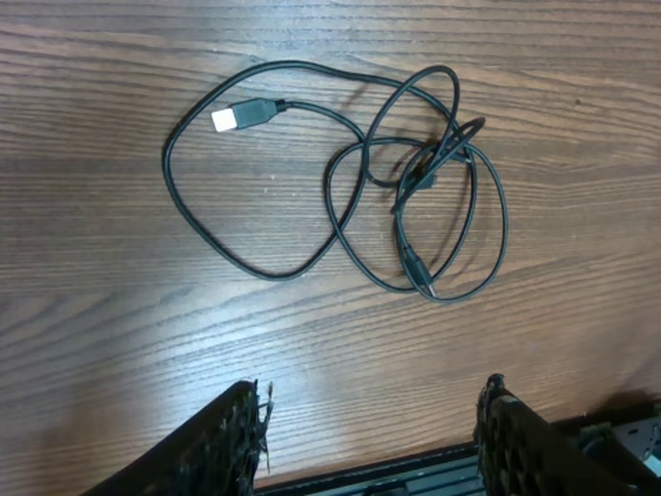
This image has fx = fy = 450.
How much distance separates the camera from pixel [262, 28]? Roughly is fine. Approximately 11 in.
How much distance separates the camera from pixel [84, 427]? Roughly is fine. Approximately 14 in.
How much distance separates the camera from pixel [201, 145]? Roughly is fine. Approximately 12 in.
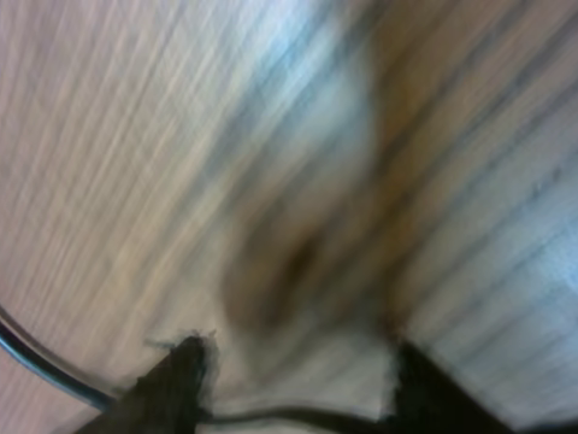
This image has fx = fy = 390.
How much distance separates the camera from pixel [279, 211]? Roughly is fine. Approximately 4 in.
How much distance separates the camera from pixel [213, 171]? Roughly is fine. Approximately 4 in.
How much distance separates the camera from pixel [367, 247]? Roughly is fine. Approximately 4 in.
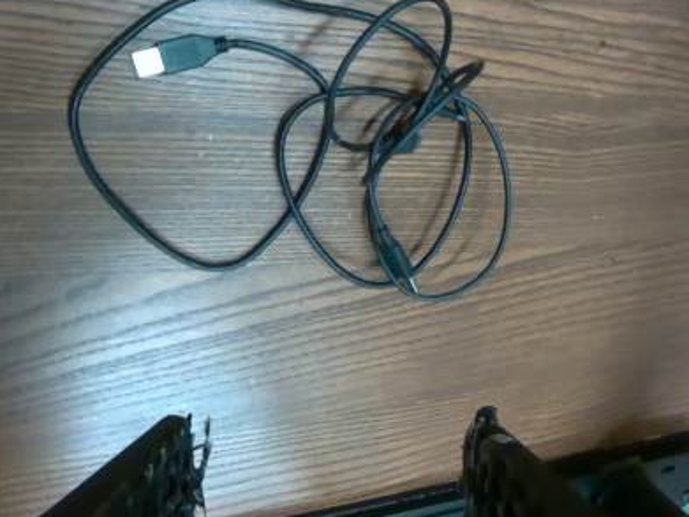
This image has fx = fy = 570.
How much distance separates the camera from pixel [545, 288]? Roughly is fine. Approximately 17 in.
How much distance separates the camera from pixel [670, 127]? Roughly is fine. Approximately 16 in.
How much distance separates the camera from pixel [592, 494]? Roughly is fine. Approximately 19 in.
